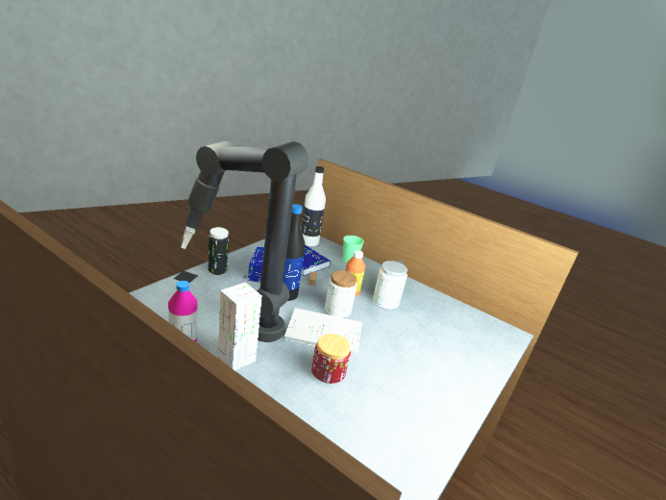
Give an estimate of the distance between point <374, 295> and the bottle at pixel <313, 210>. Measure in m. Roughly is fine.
0.4
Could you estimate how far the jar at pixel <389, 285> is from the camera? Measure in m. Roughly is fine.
1.4
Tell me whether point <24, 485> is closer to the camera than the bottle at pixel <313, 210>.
Yes
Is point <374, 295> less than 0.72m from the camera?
No
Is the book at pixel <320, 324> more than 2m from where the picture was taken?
No
